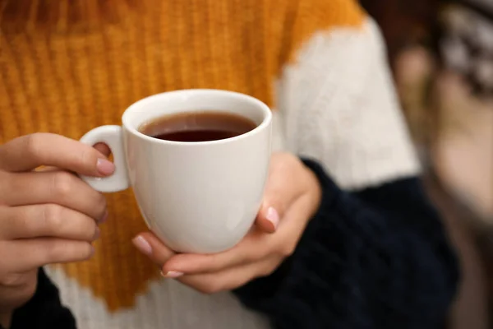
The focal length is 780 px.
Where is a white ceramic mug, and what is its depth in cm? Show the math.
Location: (191, 170)
Edges: (90, 131), (261, 198)
Span in the image = sqrt((261 - 90)^2 + (198 - 131)^2) = 184 px
Real span ≈ 10.4 cm
Distance from the camera = focal length * real span / span in the image = 780 * 10.4 / 184 = 44.1 cm
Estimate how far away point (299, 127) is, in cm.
63.1
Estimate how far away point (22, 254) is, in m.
0.456
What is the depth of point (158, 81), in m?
0.563
